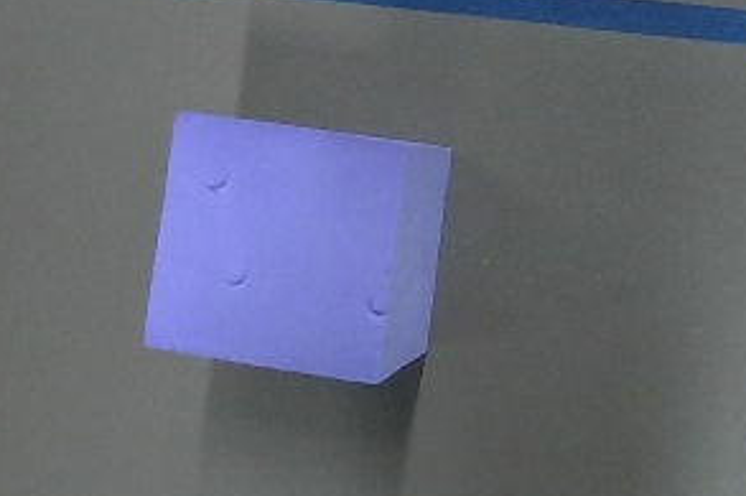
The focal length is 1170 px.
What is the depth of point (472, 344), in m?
0.34
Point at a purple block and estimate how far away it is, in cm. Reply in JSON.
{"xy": [299, 230], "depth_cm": 28.9}
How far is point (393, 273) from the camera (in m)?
0.29
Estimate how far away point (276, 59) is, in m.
0.35
